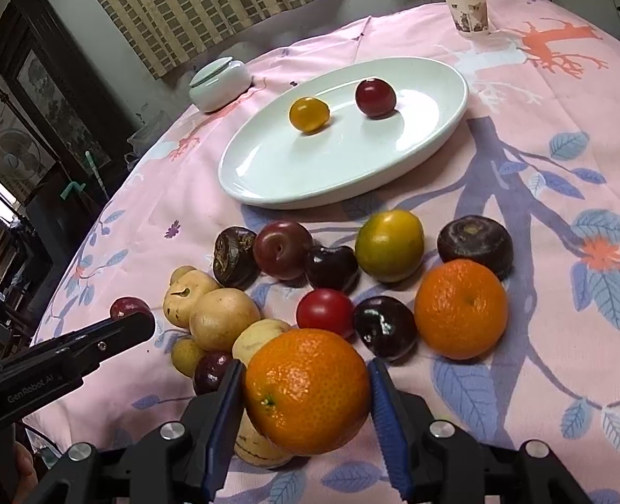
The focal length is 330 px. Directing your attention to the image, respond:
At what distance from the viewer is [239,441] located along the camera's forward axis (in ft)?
0.411

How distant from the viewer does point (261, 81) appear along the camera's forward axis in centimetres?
60.3

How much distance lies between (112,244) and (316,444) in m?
0.458

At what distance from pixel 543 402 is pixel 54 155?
233.4 centimetres

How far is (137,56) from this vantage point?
1.157 meters

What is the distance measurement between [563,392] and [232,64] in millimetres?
728

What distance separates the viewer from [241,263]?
22.6 centimetres

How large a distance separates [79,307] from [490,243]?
46.2 cm

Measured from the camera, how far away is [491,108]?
0.818 ft

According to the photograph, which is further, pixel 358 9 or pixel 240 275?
pixel 358 9

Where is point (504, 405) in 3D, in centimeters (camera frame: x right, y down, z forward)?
(8.7, 6.5, 11.6)

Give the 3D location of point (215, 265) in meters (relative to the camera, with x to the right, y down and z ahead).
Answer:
(-0.070, 0.009, 0.239)

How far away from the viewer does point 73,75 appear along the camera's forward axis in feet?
3.883

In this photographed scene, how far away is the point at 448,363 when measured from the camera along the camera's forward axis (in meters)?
0.142

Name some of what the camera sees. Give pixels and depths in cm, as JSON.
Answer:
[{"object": "orange mandarin", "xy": [307, 389], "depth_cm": 9.1}, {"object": "plate", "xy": [290, 179], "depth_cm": 29.9}]

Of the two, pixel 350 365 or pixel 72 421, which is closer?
pixel 350 365

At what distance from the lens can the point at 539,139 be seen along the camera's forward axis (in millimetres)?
201

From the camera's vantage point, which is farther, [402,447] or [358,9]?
[358,9]
